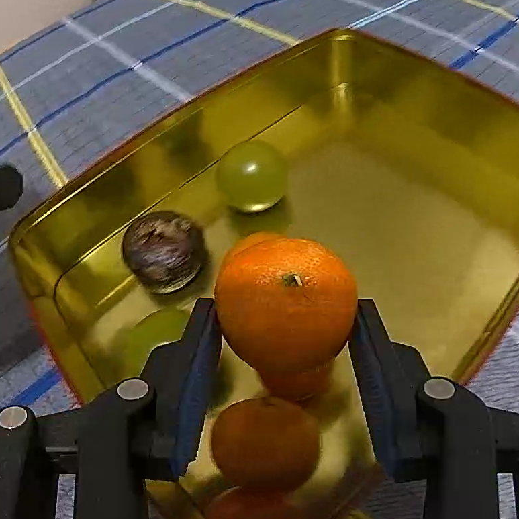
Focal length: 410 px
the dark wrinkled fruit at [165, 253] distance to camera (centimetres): 17.8
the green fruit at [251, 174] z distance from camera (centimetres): 19.7
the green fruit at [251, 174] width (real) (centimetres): 3.6
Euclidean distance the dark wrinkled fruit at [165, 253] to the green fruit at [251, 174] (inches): 2.2
